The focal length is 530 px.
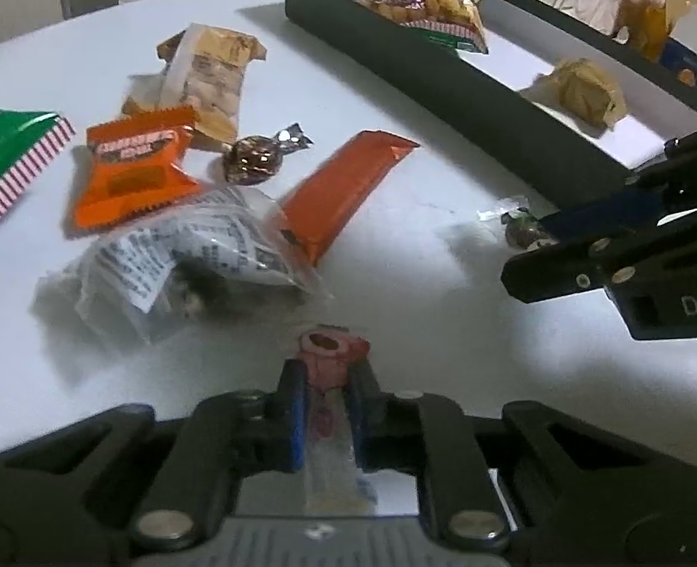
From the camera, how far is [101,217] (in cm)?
19.9

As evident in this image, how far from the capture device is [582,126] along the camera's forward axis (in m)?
0.304

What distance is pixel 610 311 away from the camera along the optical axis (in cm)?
20.8

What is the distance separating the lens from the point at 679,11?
3.700 ft

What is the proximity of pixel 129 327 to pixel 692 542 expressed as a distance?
0.578ft

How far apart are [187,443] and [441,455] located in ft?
0.132

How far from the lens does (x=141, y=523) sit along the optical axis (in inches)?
2.39

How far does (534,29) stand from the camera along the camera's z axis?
1.249 ft

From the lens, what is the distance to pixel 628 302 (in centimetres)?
12.9

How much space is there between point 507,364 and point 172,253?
121 millimetres

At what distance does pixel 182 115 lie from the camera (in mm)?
237

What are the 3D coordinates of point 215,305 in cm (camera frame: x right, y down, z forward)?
(-4.8, 0.8, 18.8)

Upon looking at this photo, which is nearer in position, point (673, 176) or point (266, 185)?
point (673, 176)

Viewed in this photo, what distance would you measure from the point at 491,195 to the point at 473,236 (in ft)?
0.110

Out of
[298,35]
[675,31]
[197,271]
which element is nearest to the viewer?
[197,271]

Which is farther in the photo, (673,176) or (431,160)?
(431,160)

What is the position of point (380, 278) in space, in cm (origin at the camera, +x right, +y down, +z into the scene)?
(1.3, -0.2, 20.7)

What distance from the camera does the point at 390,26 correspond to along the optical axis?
0.288 metres

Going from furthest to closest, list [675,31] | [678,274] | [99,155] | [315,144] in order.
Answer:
[675,31]
[315,144]
[99,155]
[678,274]

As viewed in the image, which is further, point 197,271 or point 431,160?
point 431,160

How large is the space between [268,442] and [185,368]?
0.084 metres

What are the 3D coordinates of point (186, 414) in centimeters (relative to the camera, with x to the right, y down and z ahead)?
(-5.1, 4.2, 16.0)

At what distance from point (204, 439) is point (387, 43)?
279 mm
